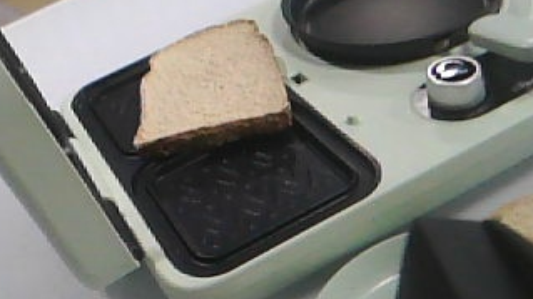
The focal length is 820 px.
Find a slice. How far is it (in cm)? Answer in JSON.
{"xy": [214, 89], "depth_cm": 57.2}
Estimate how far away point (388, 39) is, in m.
0.592
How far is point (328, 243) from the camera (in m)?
0.462
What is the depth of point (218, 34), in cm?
62.8
